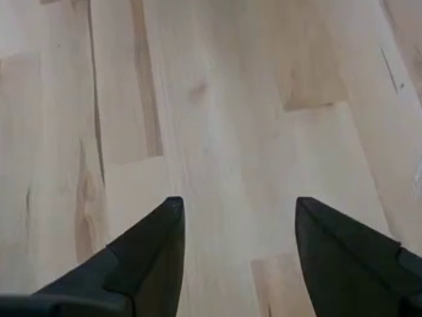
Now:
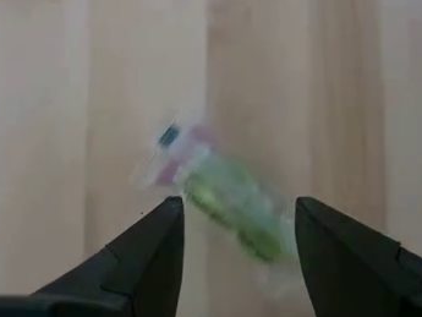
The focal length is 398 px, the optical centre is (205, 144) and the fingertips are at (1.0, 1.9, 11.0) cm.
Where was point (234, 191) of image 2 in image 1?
out of view
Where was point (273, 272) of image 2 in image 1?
out of view
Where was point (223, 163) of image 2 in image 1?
out of view
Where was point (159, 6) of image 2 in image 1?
[388, 100]
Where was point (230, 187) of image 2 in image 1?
out of view
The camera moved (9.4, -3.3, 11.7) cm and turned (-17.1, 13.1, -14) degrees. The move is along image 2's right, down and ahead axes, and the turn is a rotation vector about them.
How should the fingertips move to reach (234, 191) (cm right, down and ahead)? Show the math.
Match in image 1: out of view, so can't triangulate
Estimated depth ≈ 15.7 cm
Right of the camera = (x - centre x) × depth / focal length = (234 - 205) × 15.7 / 398 = 1.1 cm
Down from the camera = (y - centre y) × depth / focal length = (191 - 144) × 15.7 / 398 = 1.9 cm
Offset = (right, down, depth) - fingertips = (1.1, 1.9, 15.7) - (1.0, 1.9, 11.0) = (0.1, 0.0, 4.7) cm
Would closing now pinch that exact spot? no
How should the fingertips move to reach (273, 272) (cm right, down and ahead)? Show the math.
Match in image 1: out of view, so can't triangulate
Estimated depth ≈ 15.8 cm
Right of the camera = (x - centre x) × depth / focal length = (273 - 205) × 15.8 / 398 = 2.7 cm
Down from the camera = (y - centre y) × depth / focal length = (272 - 144) × 15.8 / 398 = 5.1 cm
Offset = (right, down, depth) - fingertips = (2.7, 5.1, 15.8) - (1.0, 1.9, 11.0) = (1.7, 3.2, 4.8) cm
Would closing now pinch that exact spot? no
